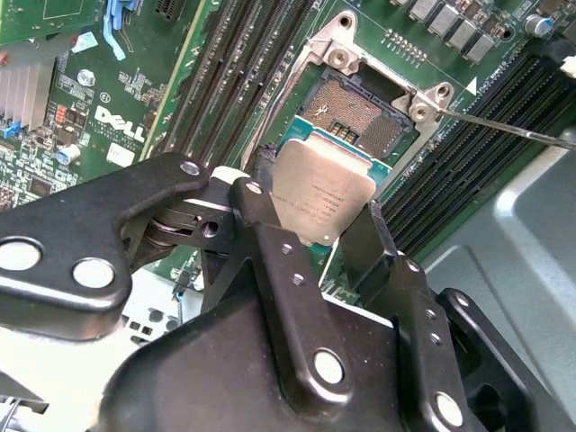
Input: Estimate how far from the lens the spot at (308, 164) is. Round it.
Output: Close to 14 centimeters.
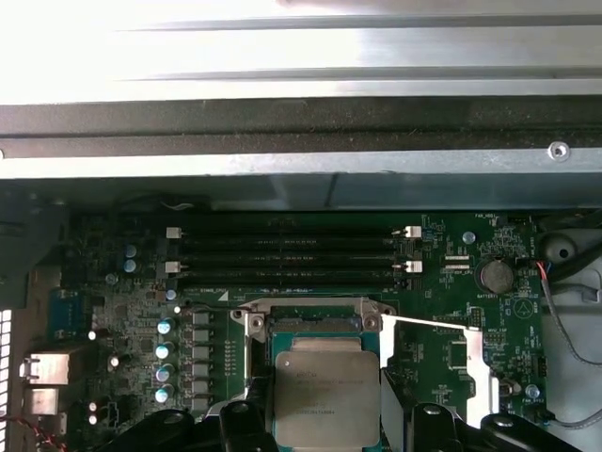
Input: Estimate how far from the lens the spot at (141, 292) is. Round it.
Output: Close to 24 centimeters.
